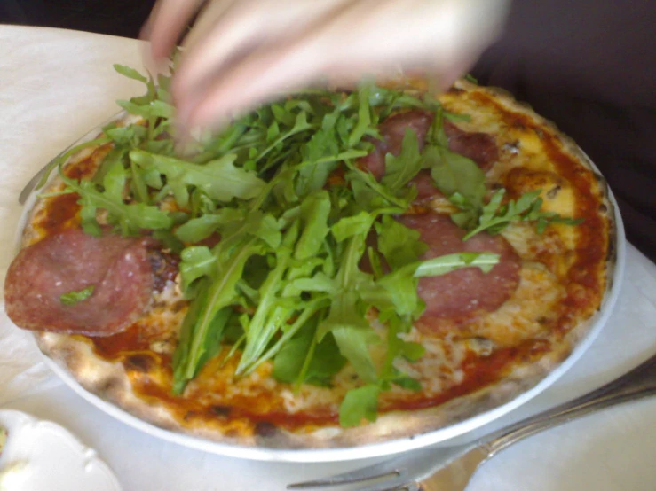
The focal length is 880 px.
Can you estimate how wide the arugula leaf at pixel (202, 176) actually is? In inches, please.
1.1 in
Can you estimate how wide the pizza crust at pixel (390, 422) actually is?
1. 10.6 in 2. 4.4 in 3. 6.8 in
1. 10.6 in
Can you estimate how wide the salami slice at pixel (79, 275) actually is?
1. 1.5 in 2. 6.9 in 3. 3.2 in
3. 3.2 in
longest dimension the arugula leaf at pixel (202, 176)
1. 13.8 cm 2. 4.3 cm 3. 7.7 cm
3. 7.7 cm
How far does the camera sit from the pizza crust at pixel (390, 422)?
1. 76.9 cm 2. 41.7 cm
2. 41.7 cm
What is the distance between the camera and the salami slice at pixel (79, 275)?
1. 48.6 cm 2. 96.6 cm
1. 48.6 cm
